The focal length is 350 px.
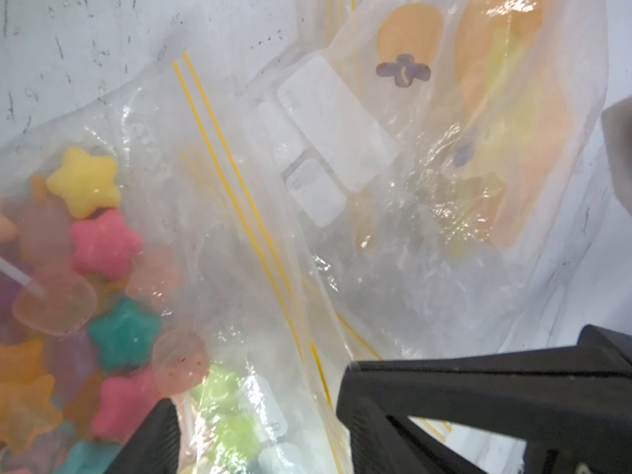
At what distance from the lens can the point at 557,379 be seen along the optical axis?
0.11 meters

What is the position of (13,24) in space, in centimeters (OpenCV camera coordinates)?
(-10.6, -7.0, 10.7)

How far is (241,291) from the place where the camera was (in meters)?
0.15

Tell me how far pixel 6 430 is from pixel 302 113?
6.09 inches

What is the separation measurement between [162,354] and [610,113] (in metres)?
0.16

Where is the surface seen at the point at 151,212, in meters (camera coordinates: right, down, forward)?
(-0.066, -0.009, 0.131)

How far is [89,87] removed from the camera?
0.12 metres

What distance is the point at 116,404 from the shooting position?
114 mm

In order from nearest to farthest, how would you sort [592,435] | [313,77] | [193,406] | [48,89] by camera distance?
[592,435] < [48,89] < [193,406] < [313,77]

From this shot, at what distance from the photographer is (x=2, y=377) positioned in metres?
0.10

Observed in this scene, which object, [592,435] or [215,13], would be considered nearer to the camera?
[592,435]

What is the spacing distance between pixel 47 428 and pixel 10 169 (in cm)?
8.2

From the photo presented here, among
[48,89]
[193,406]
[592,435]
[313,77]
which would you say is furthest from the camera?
[313,77]

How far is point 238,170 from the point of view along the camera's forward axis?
5.85 inches

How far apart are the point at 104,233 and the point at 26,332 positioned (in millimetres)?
38

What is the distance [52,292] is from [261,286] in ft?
0.26

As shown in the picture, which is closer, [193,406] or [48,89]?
[48,89]

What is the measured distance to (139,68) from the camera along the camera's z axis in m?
0.13

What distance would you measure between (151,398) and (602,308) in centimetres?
33.1

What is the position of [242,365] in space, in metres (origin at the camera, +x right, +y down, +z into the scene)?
(-0.033, 0.052, 0.151)

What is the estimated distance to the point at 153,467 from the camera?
2.96 inches

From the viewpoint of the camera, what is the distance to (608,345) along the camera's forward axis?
0.13 m

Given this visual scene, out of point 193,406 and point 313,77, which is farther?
point 313,77
